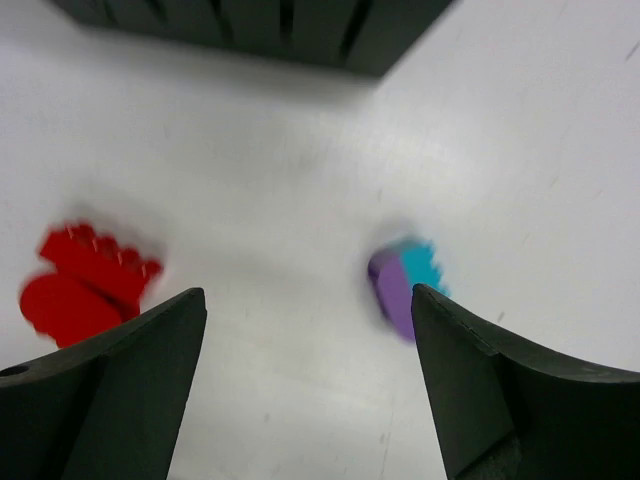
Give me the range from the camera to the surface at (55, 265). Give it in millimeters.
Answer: 227
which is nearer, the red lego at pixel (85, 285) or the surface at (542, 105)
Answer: red lego at pixel (85, 285)
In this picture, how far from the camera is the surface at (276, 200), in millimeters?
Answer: 265
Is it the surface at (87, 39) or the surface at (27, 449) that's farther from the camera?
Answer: surface at (87, 39)
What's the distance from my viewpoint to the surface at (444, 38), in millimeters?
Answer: 262
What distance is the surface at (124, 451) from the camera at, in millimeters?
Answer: 88
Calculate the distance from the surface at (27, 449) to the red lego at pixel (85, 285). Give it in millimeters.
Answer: 193
